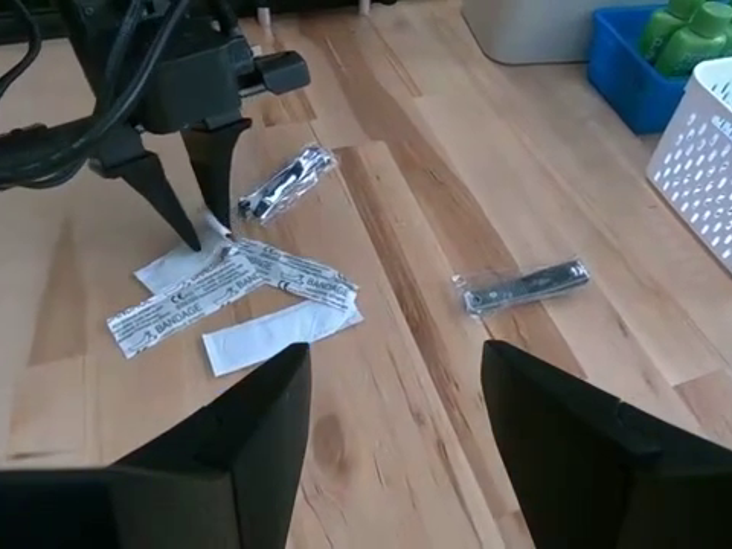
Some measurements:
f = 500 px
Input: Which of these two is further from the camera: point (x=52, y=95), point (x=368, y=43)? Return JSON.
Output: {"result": "point (x=368, y=43)"}
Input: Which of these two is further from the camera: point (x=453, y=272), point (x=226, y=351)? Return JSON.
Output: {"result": "point (x=453, y=272)"}
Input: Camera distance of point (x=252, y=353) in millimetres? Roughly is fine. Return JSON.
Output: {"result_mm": 282}
